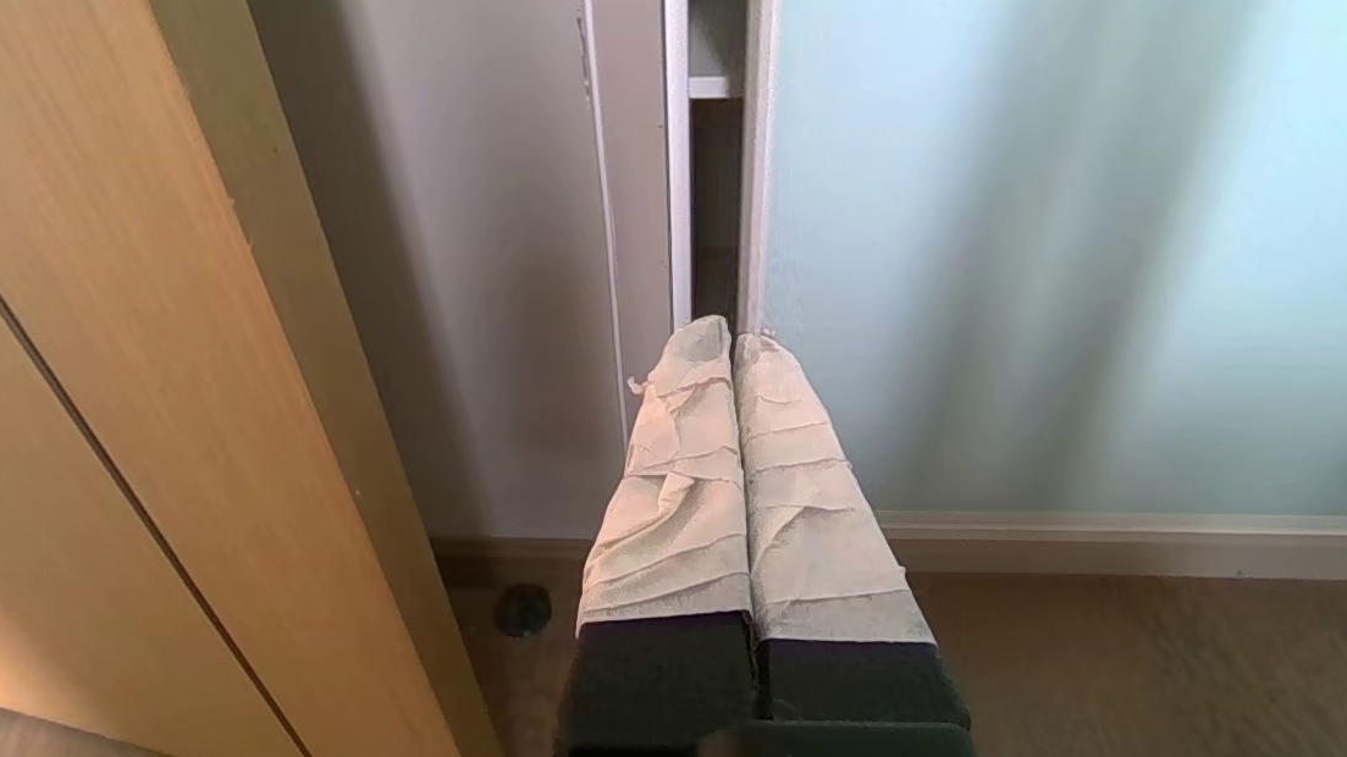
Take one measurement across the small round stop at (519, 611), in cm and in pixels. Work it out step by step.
Actual size ≈ 6.7 cm
Edges: (492, 611), (552, 611)
Size in pixels = 552 − 492 = 60 px
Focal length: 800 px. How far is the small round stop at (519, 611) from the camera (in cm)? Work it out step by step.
Depth = focal length × actual size ÷ size in pixels = 800 × 6.7 ÷ 60 = 89.3 cm
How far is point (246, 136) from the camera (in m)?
0.285
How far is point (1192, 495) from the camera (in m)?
0.846
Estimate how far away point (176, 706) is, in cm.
67.3
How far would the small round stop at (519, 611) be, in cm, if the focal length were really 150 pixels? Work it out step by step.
Depth = focal length × actual size ÷ size in pixels = 150 × 6.7 ÷ 60 = 16.8 cm
